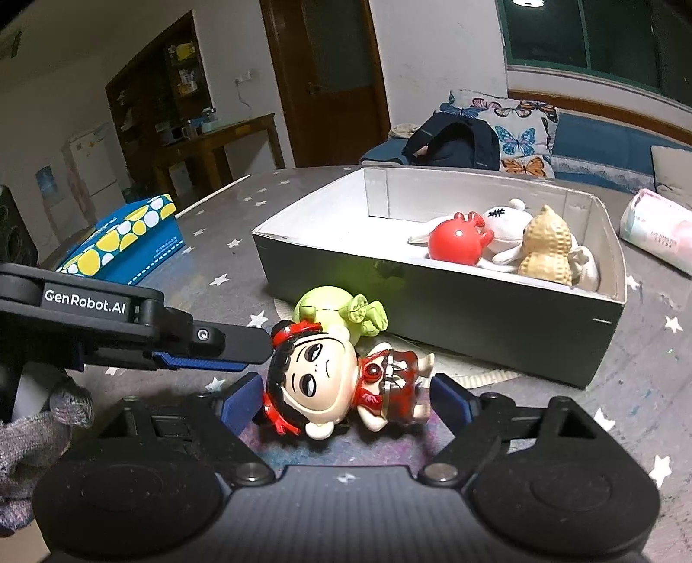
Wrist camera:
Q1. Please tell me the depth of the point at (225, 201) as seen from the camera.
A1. About 0.639 m

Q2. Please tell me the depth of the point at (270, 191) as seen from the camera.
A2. About 0.626 m

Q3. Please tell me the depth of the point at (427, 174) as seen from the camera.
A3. About 0.340 m

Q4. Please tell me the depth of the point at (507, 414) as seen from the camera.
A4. About 0.081 m

